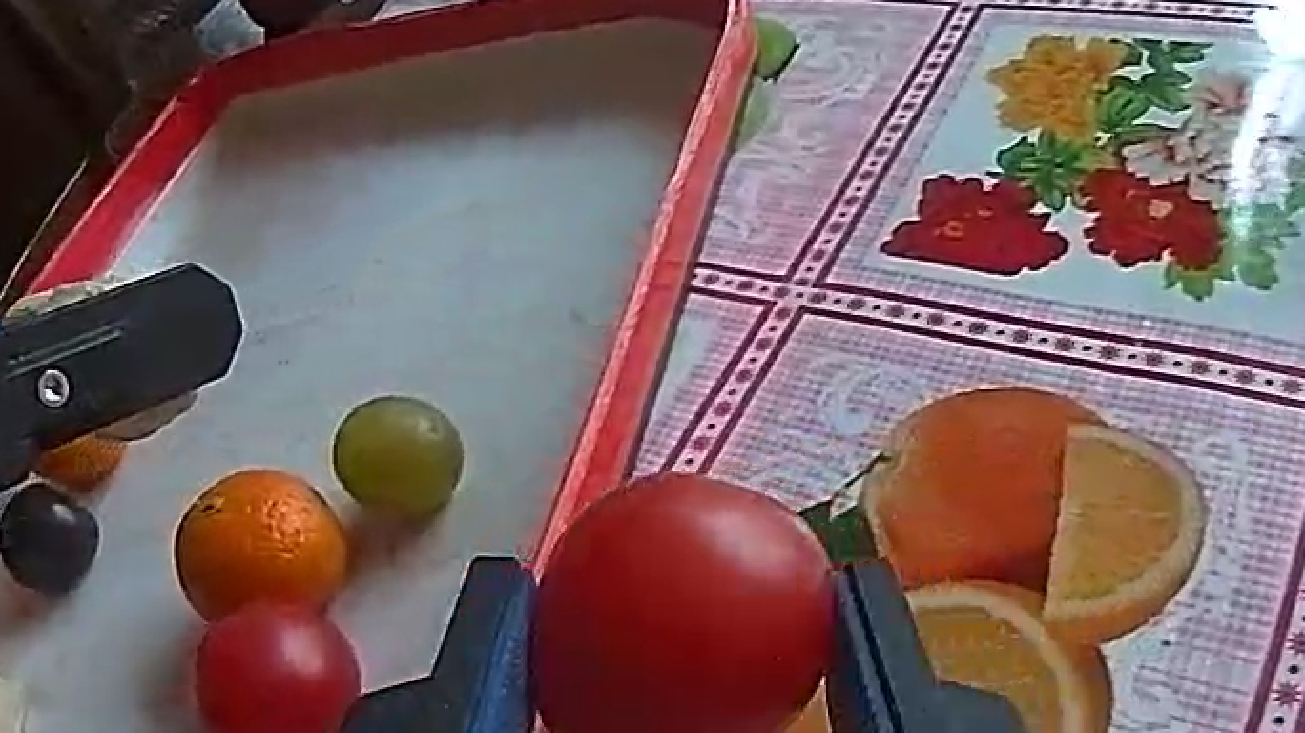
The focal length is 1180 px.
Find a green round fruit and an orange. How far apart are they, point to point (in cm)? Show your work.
Green round fruit: pixel (393, 453), depth ≈ 23.5 cm
Orange: pixel (256, 539), depth ≈ 21.9 cm
Offset in the image plane ≈ 2.9 cm
Depth offset = 23.5 - 21.9 = 1.6 cm
Straight-line distance = √(offset in the image plane² + depth offset²) = √(2.9² + 1.6²) = 3.3 cm
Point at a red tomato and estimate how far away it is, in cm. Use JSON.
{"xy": [680, 598], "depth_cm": 10.8}
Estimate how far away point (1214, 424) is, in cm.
20.0
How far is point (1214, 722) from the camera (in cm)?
16.2
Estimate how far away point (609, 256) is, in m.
0.287
